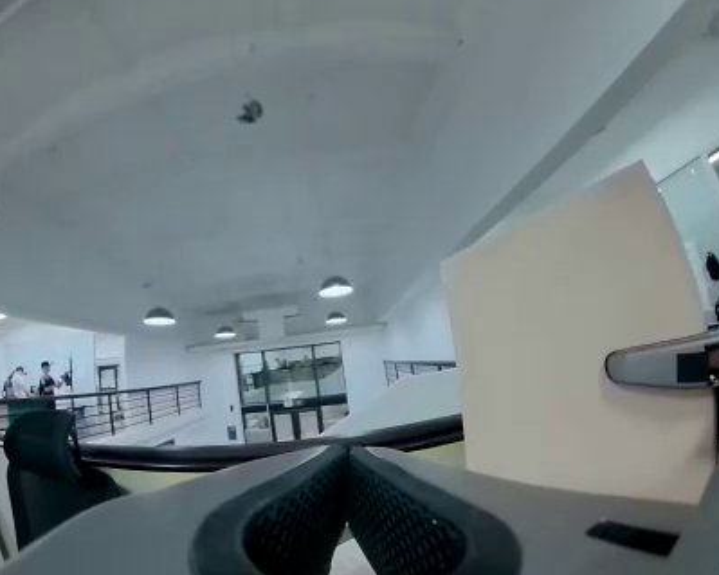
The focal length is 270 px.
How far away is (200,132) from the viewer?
2409 millimetres

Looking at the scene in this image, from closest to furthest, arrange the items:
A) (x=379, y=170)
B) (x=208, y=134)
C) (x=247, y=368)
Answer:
(x=208, y=134) < (x=379, y=170) < (x=247, y=368)

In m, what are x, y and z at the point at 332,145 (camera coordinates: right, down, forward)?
(-0.300, -1.671, 3.019)

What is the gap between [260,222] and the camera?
4.19 metres

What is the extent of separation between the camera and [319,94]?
92.03 inches

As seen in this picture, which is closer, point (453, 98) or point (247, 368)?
point (453, 98)

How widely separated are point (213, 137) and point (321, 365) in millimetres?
5065

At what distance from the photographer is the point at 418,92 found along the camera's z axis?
8.047 feet

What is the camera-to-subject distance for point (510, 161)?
5.786 feet

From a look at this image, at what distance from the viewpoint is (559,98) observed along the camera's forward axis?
1204 mm

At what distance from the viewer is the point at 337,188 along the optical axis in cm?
378.1

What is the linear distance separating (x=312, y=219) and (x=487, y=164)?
9.670 ft

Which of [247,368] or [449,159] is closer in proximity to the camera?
[449,159]

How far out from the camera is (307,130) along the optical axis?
108.06 inches

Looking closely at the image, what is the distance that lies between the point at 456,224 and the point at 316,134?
1799 mm

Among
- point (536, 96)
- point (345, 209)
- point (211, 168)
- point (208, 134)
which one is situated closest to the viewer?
point (536, 96)

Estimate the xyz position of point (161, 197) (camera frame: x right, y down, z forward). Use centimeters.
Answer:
(-264.9, -127.7, 311.3)

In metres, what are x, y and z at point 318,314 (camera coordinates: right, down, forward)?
(-0.969, 0.629, 6.294)

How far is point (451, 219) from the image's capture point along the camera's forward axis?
9.177ft

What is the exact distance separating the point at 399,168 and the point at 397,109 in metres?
0.98

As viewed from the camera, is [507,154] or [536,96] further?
[507,154]

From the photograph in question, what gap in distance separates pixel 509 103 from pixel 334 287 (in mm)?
3206

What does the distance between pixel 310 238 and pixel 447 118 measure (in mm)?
3044
